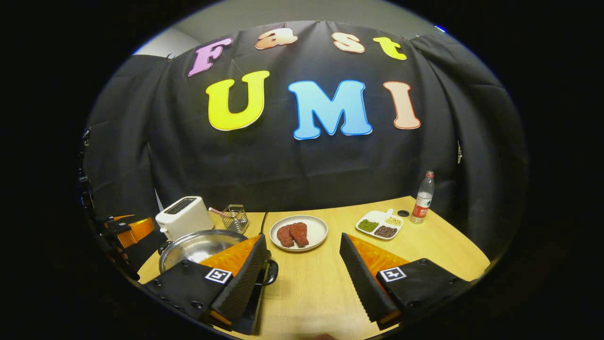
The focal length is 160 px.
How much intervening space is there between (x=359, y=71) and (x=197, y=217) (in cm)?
102.0

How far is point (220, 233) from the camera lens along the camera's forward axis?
1.070 feet

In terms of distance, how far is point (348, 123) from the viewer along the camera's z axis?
616 millimetres

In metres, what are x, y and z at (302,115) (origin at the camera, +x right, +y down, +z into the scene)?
(-0.002, -0.282, 0.611)

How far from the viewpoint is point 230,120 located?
597 mm

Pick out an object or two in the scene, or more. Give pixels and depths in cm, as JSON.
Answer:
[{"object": "pot", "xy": [201, 248], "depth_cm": 30.0}, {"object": "toaster", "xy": [184, 216], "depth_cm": 36.9}]

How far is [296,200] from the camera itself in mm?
713

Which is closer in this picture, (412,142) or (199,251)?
(199,251)

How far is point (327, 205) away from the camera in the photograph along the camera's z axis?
2.349ft

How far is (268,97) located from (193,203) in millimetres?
583

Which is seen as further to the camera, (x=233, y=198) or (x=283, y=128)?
(x=233, y=198)

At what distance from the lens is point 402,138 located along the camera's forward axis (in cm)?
62.0

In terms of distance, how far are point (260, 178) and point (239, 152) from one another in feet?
0.558

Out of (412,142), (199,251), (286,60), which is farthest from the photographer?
(412,142)

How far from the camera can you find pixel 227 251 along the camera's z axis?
10.3cm

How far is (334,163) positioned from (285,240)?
41.6 cm

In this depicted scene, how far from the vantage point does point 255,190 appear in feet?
2.292

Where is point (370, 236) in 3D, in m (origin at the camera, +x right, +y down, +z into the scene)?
(0.233, 0.247, 0.447)
